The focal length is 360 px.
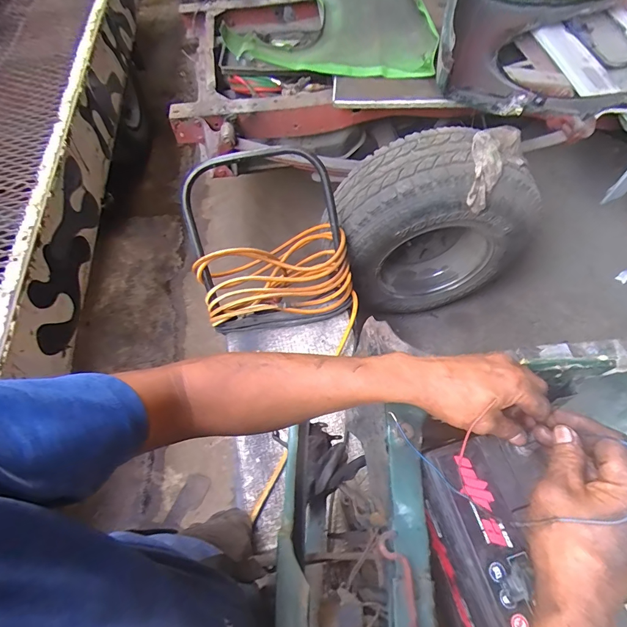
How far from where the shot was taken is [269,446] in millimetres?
964

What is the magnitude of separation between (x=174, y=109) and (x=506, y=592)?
1.438 meters

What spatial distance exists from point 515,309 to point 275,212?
3.936 feet

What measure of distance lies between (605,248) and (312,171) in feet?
4.171

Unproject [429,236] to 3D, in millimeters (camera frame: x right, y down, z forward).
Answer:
(443, -292, 1376)

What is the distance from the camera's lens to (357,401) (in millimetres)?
346

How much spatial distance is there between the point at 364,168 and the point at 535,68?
0.833 m

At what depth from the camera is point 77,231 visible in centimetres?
94.5

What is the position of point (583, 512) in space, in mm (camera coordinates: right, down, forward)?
(192, 141, 257)

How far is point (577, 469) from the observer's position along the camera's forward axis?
285 mm

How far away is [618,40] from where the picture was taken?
4.120 feet

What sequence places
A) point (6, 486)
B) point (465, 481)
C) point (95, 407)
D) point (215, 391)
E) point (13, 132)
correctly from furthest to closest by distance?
point (13, 132) → point (465, 481) → point (215, 391) → point (95, 407) → point (6, 486)

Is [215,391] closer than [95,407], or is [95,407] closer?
[95,407]

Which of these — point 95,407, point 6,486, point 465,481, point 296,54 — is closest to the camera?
point 6,486

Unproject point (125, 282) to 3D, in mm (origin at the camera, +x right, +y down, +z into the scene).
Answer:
(-875, -147, 1686)

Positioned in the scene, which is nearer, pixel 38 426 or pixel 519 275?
pixel 38 426

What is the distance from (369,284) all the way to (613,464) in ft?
3.435

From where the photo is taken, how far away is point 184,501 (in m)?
1.251

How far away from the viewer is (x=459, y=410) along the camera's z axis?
33.2cm

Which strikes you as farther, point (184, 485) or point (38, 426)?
point (184, 485)

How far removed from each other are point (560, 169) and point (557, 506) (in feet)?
7.129

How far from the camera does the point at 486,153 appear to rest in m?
0.968

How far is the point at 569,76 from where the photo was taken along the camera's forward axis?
1241 mm
